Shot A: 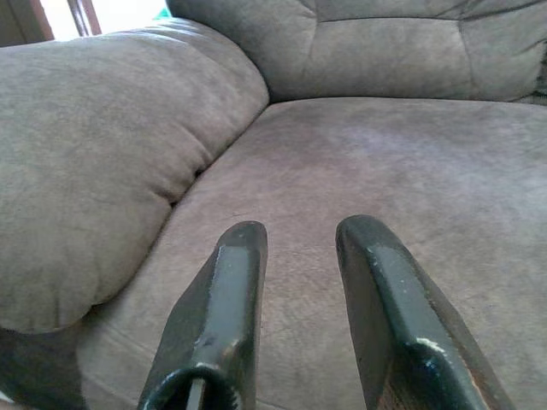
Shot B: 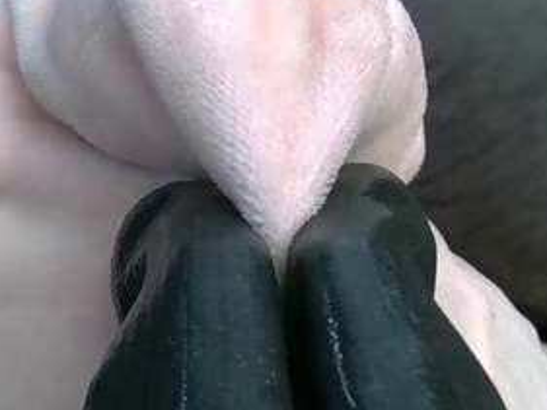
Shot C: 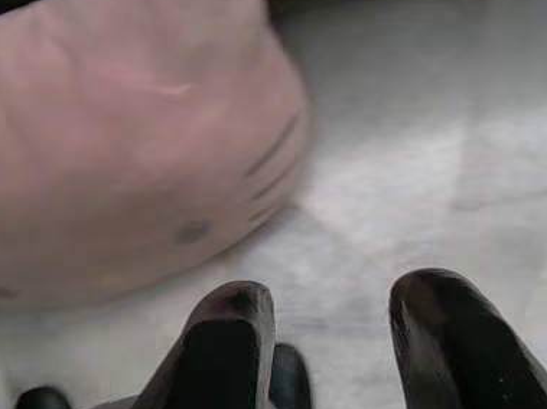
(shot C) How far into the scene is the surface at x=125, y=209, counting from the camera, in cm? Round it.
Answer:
Approximately 49 centimeters
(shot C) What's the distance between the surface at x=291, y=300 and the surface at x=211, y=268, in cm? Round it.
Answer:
Approximately 9 centimeters
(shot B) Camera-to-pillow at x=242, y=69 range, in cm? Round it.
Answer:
Approximately 9 centimeters
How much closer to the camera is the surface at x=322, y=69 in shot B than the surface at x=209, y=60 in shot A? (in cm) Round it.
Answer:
40 centimeters
